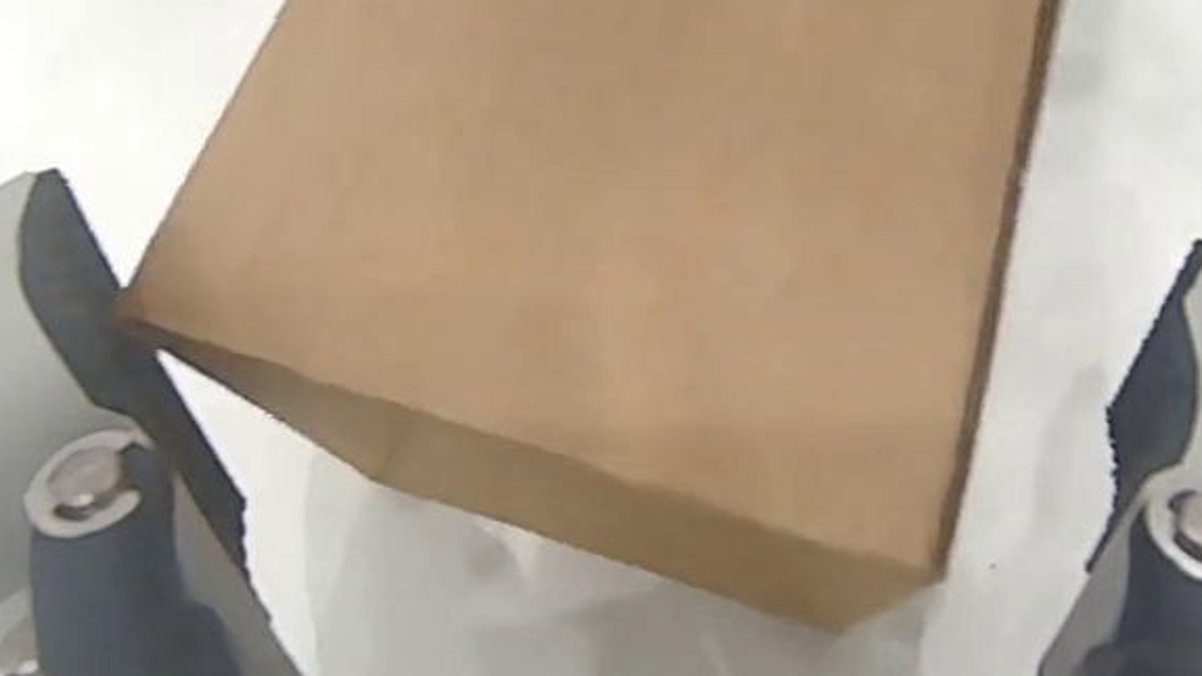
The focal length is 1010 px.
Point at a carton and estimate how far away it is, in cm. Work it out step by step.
Position in the image: (625, 126)
Edge pixels: (266, 35), (1012, 220)
Size in the image = √((1012 − 266)² + (220 − 35)²) = 769 px
Actual size ≈ 7.8 cm
Depth = focal length × actual size ÷ size in the image = 1010 × 7.8 ÷ 769 = 10.2 cm
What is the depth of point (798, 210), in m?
0.102
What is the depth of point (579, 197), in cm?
9.2
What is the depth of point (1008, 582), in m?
0.156
